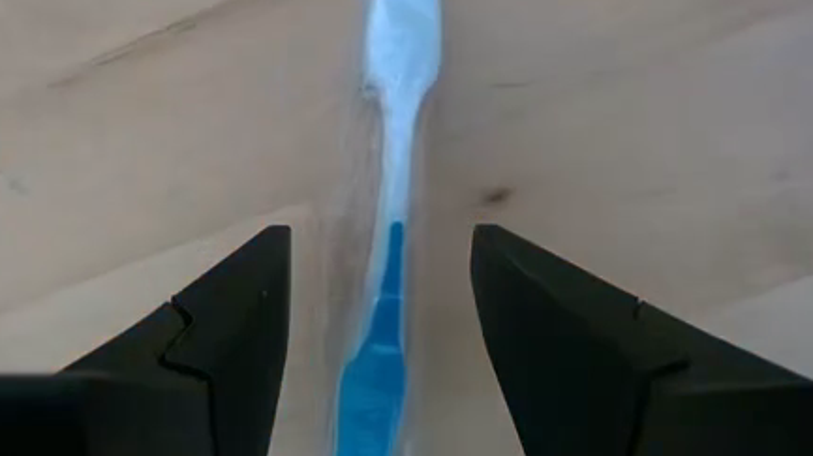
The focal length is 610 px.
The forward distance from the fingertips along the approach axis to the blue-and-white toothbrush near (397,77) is 2 cm.
